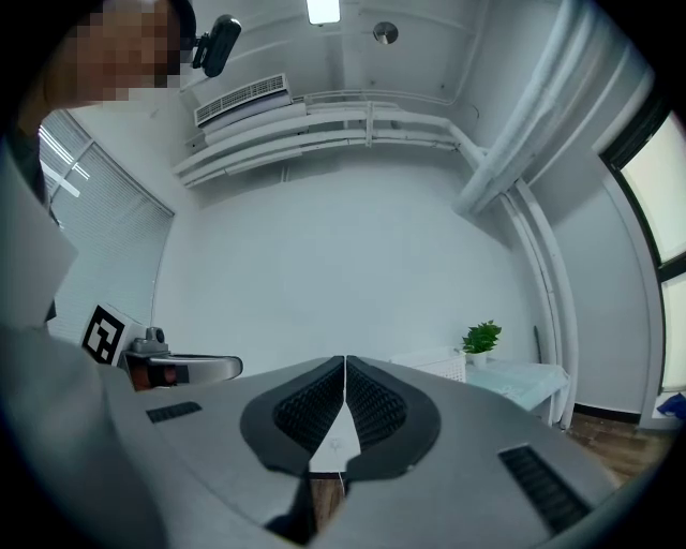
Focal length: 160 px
Compute the depth of the surface at (420, 283) in camera coordinates. Use cm. Answer: roughly 112.5 cm
Can you tell how far the surface at (329, 269) is from the camera in cm? Answer: roughly 118.5 cm
Measure the basket at pixel (435, 365) to the surface at (329, 269), straight line. Use cm. Answer: roughly 88.8 cm
What distance separates the basket at pixel (435, 365) from the camera in cm? Answer: roughly 60.0 cm
Does the surface at (205, 186) lie farther from the camera than the surface at (266, 294)? Answer: yes
What depth does the camera see the surface at (318, 299) at in cm? Answer: roughly 112.3 cm
Depth estimate for the surface at (360, 318), please. Use cm. Answer: roughly 107.2 cm
How far into the scene is the surface at (199, 299), counting from the camera in cm? Answer: roughly 115.9 cm
